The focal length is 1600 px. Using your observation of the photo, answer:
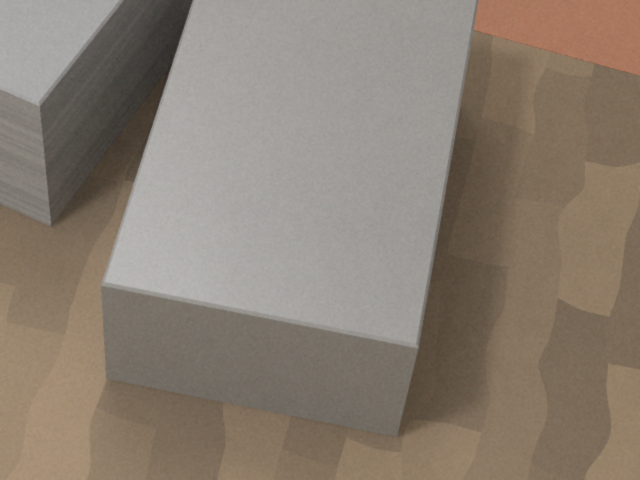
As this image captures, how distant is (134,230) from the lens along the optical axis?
17.09 inches

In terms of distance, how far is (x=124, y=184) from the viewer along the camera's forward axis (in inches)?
19.89

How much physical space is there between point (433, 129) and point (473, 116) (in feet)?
0.238

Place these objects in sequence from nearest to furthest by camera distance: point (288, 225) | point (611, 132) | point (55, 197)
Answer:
point (288, 225), point (55, 197), point (611, 132)

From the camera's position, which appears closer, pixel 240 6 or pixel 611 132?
pixel 240 6

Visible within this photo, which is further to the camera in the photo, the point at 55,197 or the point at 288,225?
the point at 55,197

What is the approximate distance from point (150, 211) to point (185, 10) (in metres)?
0.111

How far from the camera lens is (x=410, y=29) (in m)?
0.486

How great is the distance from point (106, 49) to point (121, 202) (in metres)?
0.052

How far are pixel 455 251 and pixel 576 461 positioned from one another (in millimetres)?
79

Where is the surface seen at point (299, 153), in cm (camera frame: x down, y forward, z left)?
(-2.5, 45.4, 0.6)

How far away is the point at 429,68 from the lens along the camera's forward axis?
47.7 cm

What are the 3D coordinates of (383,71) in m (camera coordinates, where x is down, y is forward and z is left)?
(-0.050, 0.475, -0.019)

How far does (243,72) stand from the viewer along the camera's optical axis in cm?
47.0

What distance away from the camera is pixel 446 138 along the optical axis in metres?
0.462

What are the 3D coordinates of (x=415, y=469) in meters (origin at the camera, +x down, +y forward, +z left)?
(0.065, 0.454, -0.027)

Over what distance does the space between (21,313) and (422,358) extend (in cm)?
12.0

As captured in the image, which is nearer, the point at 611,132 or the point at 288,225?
the point at 288,225

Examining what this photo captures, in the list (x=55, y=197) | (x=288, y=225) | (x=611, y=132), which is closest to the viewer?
(x=288, y=225)

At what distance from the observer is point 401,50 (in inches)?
18.92

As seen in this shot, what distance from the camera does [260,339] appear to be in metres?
0.431

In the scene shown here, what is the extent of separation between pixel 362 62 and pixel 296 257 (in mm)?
74

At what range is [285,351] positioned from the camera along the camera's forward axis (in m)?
0.433
